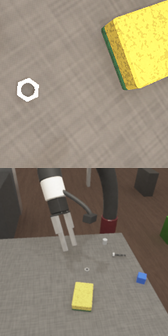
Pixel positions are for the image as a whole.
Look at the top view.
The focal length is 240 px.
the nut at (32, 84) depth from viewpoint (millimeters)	184
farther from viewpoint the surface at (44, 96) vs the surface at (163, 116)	surface at (163, 116)
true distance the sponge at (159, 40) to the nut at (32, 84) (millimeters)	111
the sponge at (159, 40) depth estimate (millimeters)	206
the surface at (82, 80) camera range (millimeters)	207
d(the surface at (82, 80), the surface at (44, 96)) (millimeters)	36
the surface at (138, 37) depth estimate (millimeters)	199
